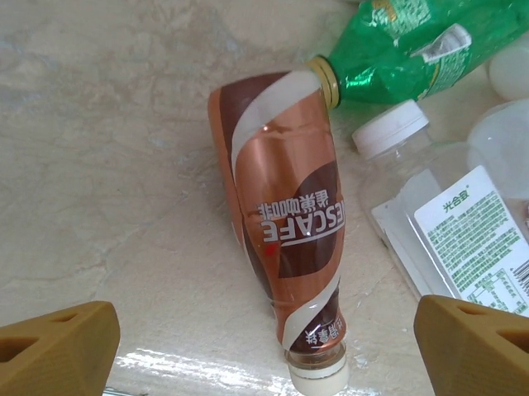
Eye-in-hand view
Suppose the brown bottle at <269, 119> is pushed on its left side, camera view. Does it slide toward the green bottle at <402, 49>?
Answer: yes
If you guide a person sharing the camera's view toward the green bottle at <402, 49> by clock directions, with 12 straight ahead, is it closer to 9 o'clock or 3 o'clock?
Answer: 3 o'clock
